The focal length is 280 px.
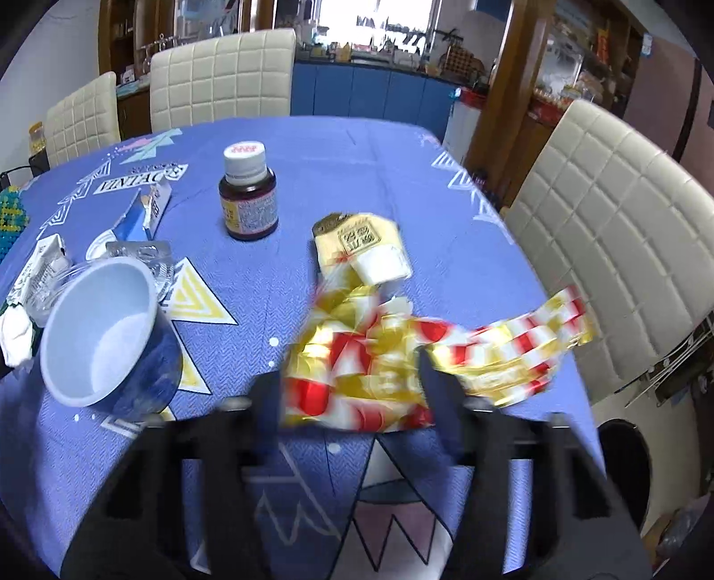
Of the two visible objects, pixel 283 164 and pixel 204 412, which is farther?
pixel 283 164

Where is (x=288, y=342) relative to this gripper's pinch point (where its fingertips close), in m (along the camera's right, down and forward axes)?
(-0.039, -0.004, 0.023)

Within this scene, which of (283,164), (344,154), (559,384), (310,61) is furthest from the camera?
(310,61)

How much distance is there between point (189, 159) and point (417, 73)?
288.1 cm

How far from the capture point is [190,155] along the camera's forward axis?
0.305 m

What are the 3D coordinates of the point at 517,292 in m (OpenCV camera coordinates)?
(0.135, 0.005, 0.202)

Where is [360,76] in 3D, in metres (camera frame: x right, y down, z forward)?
(0.043, -2.098, 2.177)

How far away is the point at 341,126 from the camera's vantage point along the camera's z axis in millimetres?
405

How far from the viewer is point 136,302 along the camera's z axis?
0.127 meters

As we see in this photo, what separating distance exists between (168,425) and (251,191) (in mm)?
156

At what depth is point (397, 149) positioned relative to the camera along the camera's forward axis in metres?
0.360

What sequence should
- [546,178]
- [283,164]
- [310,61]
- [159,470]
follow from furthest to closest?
[310,61]
[546,178]
[283,164]
[159,470]

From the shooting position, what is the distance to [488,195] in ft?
5.190

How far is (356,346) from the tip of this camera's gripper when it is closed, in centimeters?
1.0

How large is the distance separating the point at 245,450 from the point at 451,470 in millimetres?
106

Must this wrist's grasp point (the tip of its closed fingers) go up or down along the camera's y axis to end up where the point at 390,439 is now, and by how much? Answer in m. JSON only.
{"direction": "down", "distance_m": 0.040}

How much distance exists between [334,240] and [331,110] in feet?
9.639

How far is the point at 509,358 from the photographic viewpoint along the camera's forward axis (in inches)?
5.57

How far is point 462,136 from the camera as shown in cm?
162.4

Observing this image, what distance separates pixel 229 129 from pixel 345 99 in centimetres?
260.0

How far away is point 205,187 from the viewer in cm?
25.1

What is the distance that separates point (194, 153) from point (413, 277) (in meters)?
0.347

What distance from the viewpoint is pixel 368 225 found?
0.566ft

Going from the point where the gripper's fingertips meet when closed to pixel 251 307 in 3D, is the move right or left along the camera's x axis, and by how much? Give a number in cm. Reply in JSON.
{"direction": "left", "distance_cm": 6.7}

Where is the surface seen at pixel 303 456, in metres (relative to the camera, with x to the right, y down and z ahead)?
(-0.025, 0.082, 0.112)

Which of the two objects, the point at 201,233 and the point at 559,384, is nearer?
the point at 559,384
